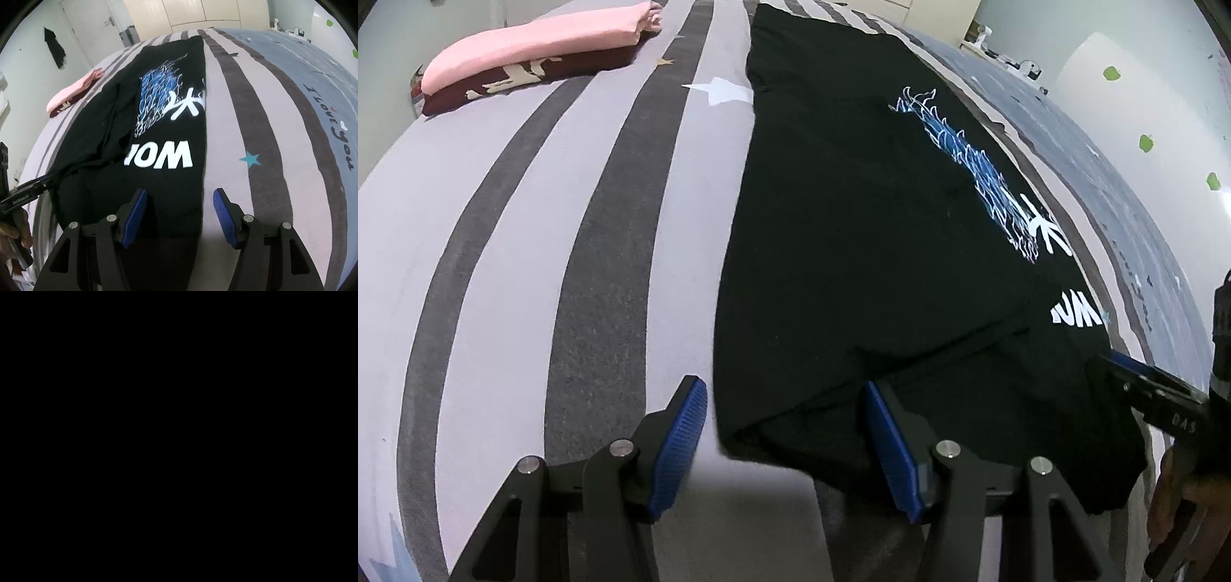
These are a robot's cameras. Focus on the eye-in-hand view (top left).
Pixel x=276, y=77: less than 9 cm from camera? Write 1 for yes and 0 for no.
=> 0
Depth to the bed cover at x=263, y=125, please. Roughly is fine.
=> Approximately 14 cm
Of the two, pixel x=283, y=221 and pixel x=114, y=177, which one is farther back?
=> Pixel x=114, y=177
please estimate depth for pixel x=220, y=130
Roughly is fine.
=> Approximately 15 cm
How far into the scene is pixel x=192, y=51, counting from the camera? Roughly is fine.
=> Approximately 31 cm
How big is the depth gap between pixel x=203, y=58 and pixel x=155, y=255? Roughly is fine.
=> Approximately 17 cm
